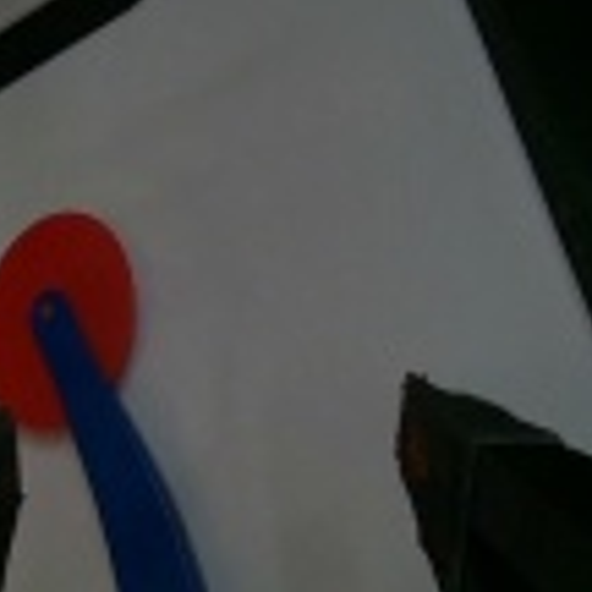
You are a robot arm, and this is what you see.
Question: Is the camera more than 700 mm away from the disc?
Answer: no

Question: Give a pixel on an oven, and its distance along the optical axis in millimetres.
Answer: I don't see any oven in this image.

